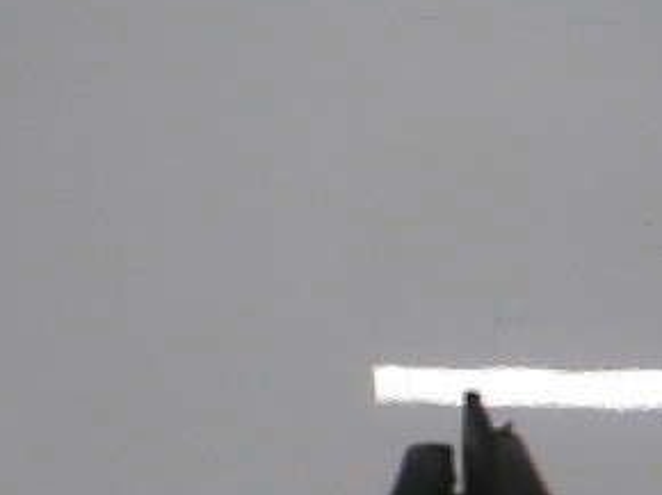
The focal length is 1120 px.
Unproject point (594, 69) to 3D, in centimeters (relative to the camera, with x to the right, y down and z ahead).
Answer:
(8.3, -5.6, 34.8)

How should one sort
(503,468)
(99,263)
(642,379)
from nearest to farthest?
(503,468)
(642,379)
(99,263)

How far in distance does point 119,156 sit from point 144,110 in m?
0.017

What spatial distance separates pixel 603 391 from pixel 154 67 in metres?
0.175

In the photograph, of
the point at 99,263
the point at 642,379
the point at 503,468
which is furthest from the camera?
the point at 99,263

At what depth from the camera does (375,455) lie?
33.9cm

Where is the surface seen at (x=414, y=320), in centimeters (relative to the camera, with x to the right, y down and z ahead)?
(2.6, 2.2, 34.4)

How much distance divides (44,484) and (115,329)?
0.164 feet

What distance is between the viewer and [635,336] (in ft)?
1.094

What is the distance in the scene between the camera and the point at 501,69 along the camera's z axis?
353 millimetres

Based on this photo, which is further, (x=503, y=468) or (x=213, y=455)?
(x=213, y=455)

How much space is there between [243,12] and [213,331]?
103 millimetres

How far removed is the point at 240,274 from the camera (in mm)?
354

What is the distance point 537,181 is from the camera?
0.345 m

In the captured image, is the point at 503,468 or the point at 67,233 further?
the point at 67,233

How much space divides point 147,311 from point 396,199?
0.084m

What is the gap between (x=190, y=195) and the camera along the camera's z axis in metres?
0.360

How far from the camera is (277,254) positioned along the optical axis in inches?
13.90

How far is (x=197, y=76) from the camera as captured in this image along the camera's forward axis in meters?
0.366

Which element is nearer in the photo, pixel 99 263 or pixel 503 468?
pixel 503 468

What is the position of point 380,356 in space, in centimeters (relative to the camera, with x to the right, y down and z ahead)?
(1.5, 3.3, 34.4)

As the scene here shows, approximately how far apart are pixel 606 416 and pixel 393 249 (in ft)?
0.269

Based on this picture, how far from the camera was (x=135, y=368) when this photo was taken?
35.4cm
